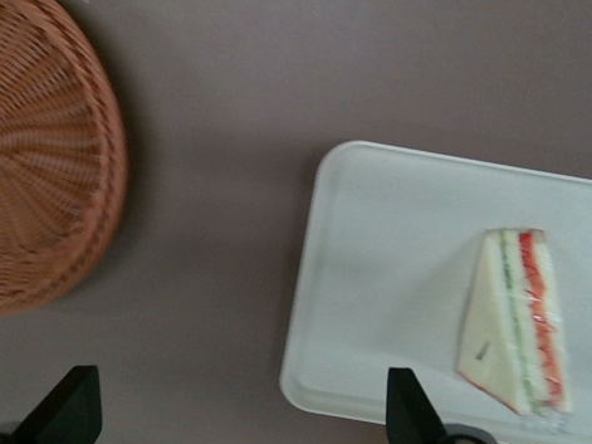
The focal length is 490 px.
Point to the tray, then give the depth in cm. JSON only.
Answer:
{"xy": [405, 262], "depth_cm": 43.2}

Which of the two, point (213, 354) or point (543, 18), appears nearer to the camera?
point (543, 18)

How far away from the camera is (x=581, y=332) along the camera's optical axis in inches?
17.46

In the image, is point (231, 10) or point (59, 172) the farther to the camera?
point (59, 172)

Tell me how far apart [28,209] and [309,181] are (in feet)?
0.82

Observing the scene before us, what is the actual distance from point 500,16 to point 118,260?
0.38 metres

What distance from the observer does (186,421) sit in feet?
1.63

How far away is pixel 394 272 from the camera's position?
43.5 centimetres

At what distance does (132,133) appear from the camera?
40.9 cm

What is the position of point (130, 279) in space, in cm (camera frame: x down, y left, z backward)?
(5.4, 15.5, -45.1)

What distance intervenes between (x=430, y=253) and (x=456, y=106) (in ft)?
0.41

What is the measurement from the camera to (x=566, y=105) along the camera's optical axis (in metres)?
0.39

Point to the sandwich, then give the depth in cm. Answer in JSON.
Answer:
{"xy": [513, 323], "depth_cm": 37.4}

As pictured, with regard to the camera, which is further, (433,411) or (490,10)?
(490,10)

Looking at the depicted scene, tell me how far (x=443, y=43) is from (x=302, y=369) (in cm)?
31.3

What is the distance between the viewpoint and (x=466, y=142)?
1.310 ft

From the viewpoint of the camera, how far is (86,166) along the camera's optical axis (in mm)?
404

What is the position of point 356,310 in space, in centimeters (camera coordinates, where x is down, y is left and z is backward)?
(8.0, -5.5, -44.8)

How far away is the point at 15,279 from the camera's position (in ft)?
1.38
